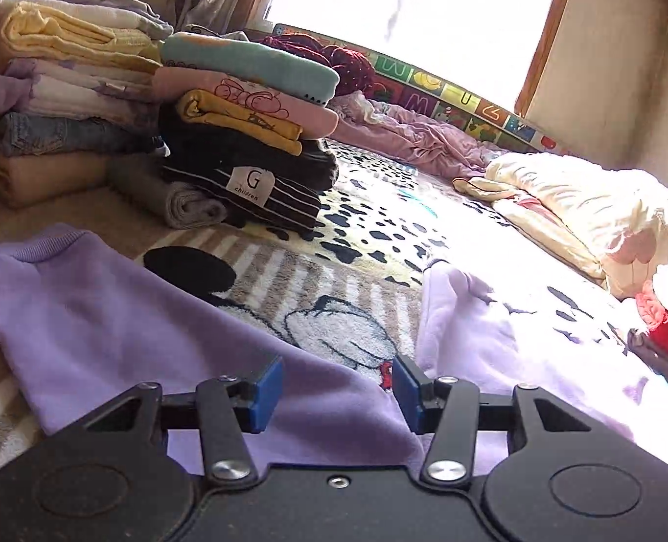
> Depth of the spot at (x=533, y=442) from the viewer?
6.2 centimetres.
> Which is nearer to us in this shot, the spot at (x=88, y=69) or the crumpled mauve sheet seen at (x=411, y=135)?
The spot at (x=88, y=69).
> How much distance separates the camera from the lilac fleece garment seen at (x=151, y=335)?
17.9 centimetres.
